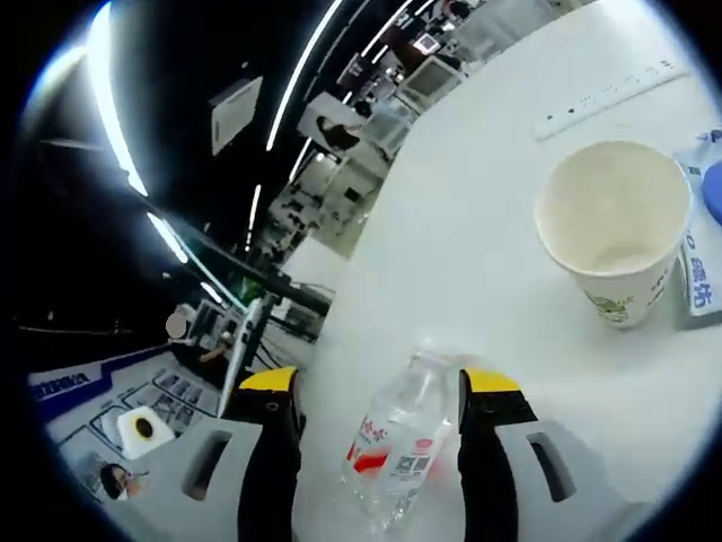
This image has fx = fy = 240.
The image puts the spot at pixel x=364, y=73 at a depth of 8.1 ft.
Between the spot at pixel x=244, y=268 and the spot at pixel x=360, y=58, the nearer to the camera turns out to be the spot at pixel x=244, y=268.
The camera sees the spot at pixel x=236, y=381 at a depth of 1.1 ft.
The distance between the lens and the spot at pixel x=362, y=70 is 8.0 ft.
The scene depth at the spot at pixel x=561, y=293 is 0.4 ft.
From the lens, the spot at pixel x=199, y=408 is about 7.7 ft away.
